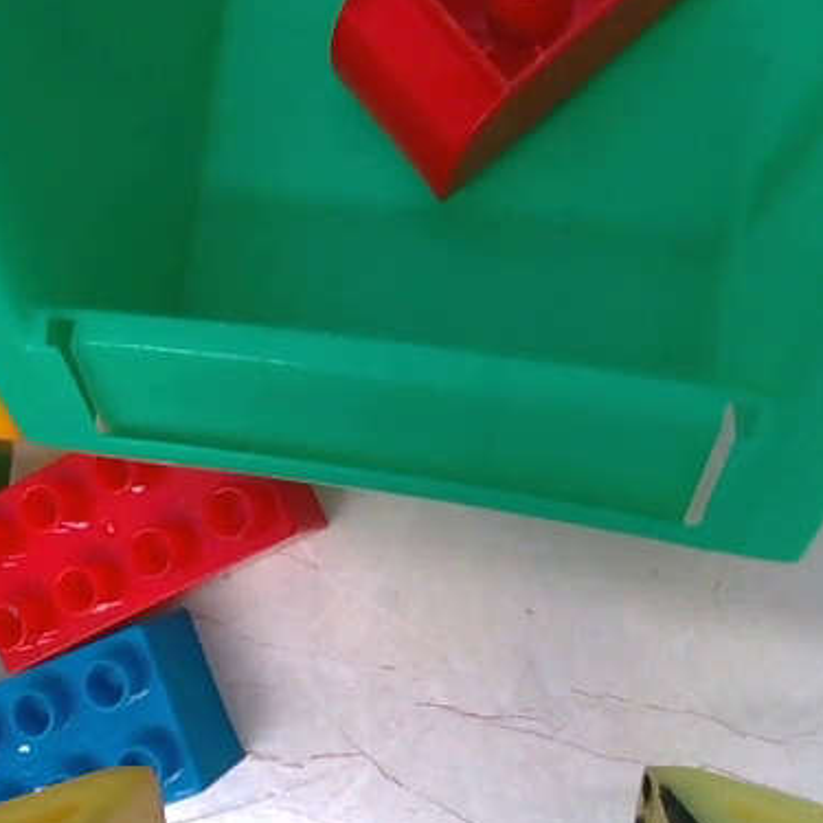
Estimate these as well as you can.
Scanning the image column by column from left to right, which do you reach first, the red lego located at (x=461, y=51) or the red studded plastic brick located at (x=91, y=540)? the red studded plastic brick
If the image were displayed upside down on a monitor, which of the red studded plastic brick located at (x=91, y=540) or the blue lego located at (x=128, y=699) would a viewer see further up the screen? the blue lego
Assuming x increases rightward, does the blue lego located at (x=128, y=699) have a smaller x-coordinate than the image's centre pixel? yes
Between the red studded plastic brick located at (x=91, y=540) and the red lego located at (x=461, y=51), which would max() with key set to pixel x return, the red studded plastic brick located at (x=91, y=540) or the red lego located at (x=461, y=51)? the red lego
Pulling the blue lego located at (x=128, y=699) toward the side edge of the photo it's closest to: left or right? left
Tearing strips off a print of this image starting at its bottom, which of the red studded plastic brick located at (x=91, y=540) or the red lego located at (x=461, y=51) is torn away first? the red studded plastic brick
